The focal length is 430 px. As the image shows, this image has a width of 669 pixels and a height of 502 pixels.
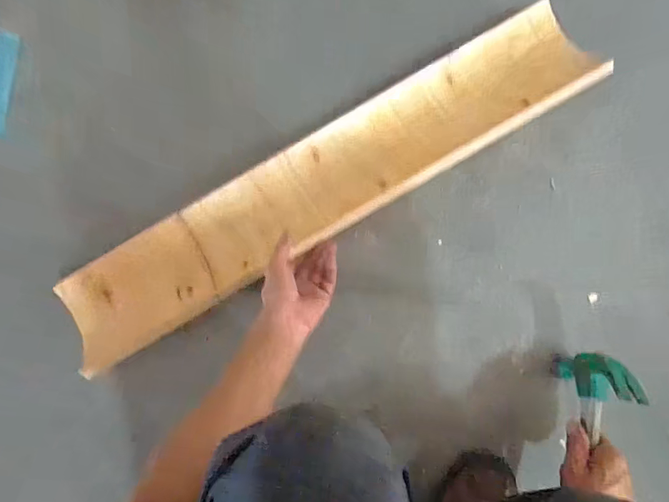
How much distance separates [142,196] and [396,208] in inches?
15.41

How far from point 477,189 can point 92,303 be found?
0.56m

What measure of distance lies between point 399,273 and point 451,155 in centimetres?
17.1

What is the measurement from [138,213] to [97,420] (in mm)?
302

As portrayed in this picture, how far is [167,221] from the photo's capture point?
60.3cm

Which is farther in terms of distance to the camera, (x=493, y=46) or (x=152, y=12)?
(x=152, y=12)

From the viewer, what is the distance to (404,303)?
595 mm

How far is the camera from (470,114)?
0.60 metres

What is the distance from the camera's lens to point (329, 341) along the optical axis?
0.58 metres

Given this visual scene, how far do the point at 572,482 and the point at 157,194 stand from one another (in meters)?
0.67

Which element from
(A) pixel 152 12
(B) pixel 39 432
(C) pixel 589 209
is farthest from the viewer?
(A) pixel 152 12

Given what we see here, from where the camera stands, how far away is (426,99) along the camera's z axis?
24.01 inches

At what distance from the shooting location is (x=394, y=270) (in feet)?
1.96

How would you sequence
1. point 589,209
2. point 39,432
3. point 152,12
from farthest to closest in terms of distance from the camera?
point 152,12 → point 589,209 → point 39,432

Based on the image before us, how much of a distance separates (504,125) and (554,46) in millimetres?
151

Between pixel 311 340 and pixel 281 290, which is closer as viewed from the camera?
pixel 281 290

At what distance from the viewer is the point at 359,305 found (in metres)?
0.59

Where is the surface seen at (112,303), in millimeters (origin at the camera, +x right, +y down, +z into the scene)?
(-310, 74, 599)

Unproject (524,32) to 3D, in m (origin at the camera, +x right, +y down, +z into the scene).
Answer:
(0.267, -0.306, 0.603)

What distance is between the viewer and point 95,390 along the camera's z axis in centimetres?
57.0

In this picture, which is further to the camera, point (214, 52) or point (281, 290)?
point (214, 52)

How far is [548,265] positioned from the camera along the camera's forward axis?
58.3 centimetres

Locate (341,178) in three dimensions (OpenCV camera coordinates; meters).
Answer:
(0.010, -0.101, 0.605)
